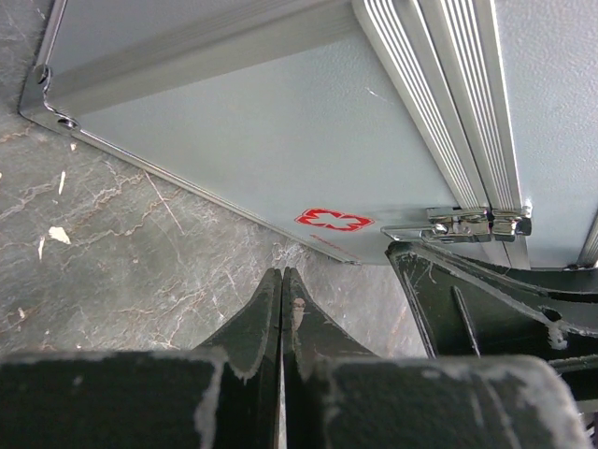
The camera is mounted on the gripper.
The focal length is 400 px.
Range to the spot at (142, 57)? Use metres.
0.105 m
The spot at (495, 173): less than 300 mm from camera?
yes
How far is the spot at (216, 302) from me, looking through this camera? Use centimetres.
19.5 cm
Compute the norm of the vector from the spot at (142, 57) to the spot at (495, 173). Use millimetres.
115 mm
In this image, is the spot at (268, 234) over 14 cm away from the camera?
yes
